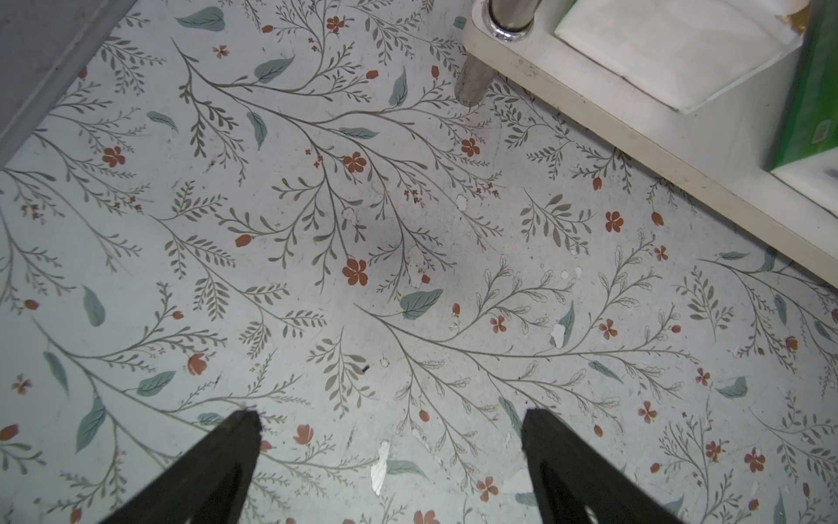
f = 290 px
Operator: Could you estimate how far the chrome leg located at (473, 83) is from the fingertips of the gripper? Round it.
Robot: approx. 21 centimetres
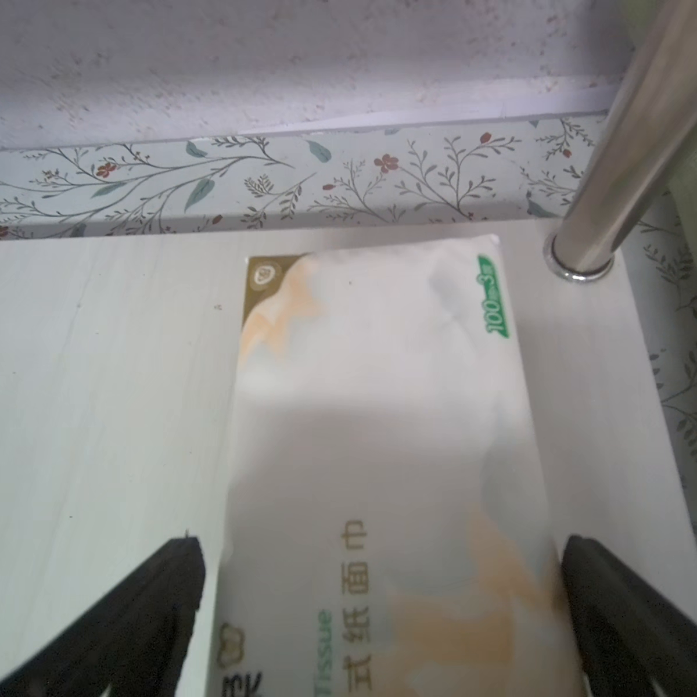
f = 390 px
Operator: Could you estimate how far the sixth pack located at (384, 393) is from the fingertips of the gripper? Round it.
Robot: approx. 4 centimetres
